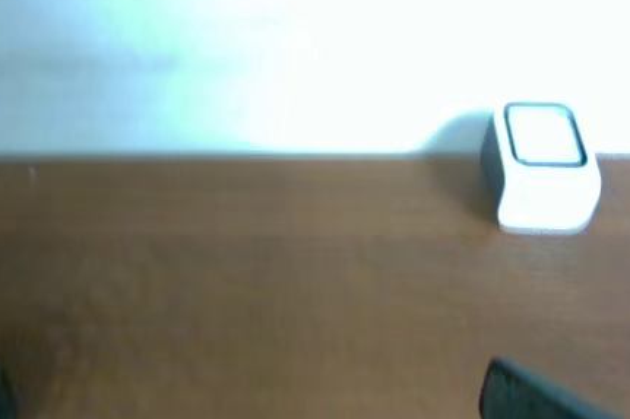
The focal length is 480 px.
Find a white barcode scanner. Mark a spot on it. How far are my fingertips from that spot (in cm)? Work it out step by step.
Where the fingertips would meet: pixel (247, 386), depth ≈ 9.5 cm
White barcode scanner: pixel (537, 154), depth ≈ 47.2 cm
Ahead = object depth - fingertip depth = 47.2 - 9.5 = 37.7 cm
Right of the fingertips ≈ 28.7 cm
Down from the fingertips ≈ -9.8 cm
Total distance = √(ahead² + right² + down²) = √(37.7² + 28.7² + (-9.8)²) = 48.4 cm
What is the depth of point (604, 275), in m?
0.433
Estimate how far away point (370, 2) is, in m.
0.502
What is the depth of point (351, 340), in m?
0.394
